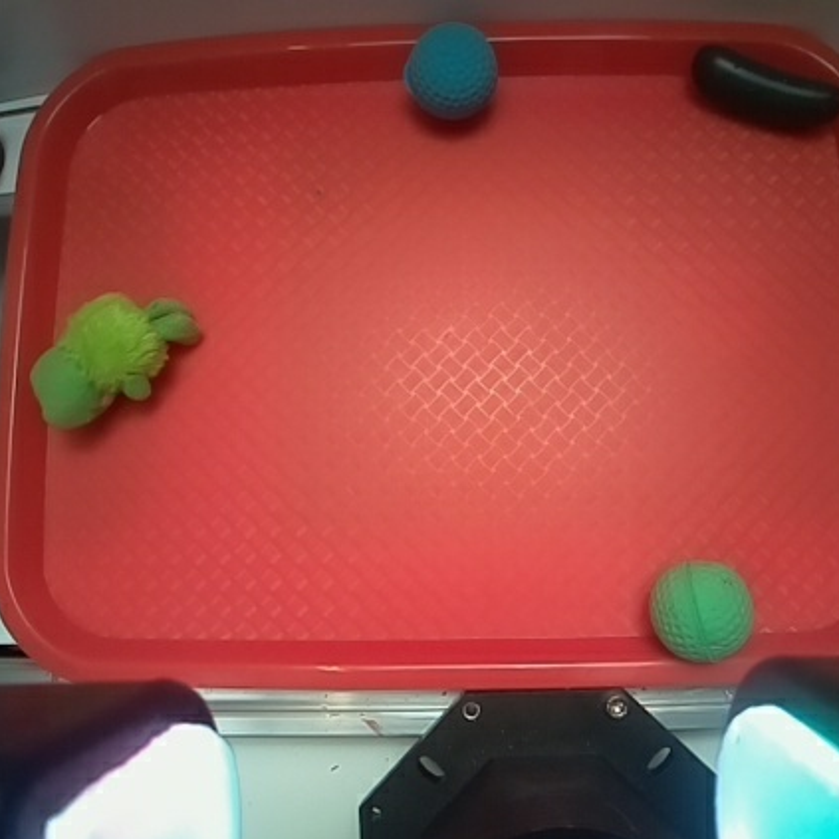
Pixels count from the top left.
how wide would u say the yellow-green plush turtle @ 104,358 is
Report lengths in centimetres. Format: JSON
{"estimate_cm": 4.9}
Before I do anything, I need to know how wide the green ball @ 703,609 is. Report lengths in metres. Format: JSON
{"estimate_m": 0.040}
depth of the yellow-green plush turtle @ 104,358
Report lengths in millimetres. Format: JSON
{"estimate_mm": 284}
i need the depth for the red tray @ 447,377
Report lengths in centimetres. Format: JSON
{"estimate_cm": 30.4}
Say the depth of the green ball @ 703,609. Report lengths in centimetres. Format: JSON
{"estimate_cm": 26.0}
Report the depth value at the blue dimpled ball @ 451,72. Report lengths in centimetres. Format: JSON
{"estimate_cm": 29.4}
